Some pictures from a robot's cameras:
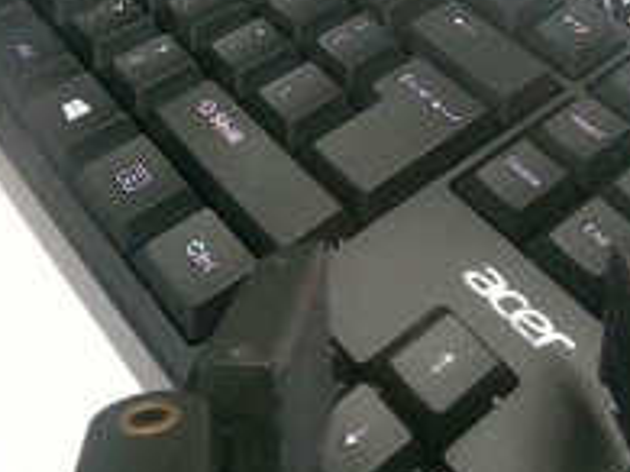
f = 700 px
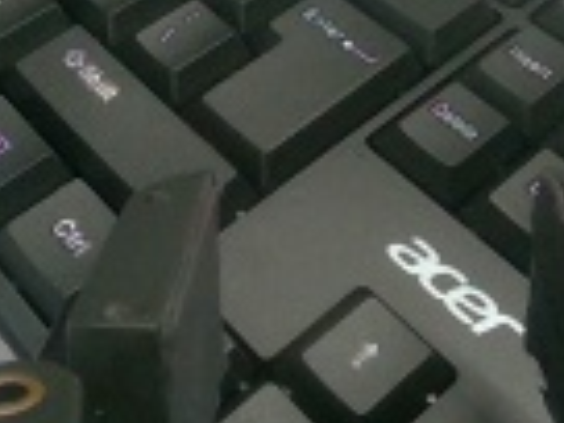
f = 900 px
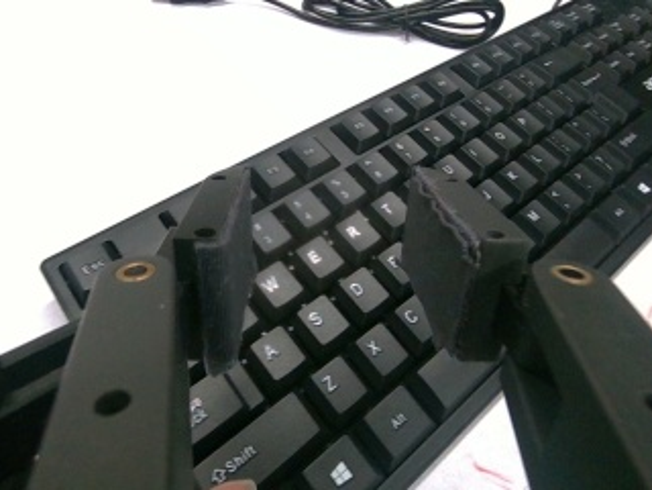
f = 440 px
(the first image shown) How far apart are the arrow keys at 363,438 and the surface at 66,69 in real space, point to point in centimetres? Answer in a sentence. The distance from the arrow keys at 363,438 to the surface at 66,69 is 10.5cm.
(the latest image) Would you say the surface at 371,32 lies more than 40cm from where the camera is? No
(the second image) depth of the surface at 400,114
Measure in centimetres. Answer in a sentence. The z-distance from the camera to the surface at 400,114 is 14.8cm.
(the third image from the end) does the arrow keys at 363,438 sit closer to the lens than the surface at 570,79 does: Yes
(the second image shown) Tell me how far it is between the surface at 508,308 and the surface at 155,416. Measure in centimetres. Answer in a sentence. Between the surface at 508,308 and the surface at 155,416, the distance is 7.2cm.
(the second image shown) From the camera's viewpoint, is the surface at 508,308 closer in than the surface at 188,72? Yes
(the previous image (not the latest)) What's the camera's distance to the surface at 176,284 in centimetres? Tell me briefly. The surface at 176,284 sits 7.7cm from the camera.
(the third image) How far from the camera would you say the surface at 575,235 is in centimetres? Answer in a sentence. The surface at 575,235 has a depth from the camera of 18.8cm.
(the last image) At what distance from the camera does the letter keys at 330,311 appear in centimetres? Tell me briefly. The scene depth at the letter keys at 330,311 is 14.9cm.
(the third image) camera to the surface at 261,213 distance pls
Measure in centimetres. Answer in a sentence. The z-distance from the camera to the surface at 261,213 is 16.6cm.
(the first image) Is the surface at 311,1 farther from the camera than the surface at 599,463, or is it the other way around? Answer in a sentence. Of the surface at 311,1 and the surface at 599,463, the camera is farther from the surface at 311,1.
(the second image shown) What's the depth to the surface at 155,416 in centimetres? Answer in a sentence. Looking through the camera, the surface at 155,416 is about 7.2cm away.
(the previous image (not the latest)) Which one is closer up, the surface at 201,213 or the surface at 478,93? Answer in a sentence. Of the surface at 201,213 and the surface at 478,93, the lower depth value goes to the surface at 201,213.
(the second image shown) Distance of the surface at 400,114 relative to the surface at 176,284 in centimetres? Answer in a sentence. A string stretched from the surface at 176,284 to the surface at 400,114 would measure 8.0cm.
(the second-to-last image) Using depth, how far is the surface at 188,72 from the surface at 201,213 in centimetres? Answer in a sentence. The estimated distance from the surface at 201,213 to the surface at 188,72 is 6.9cm.
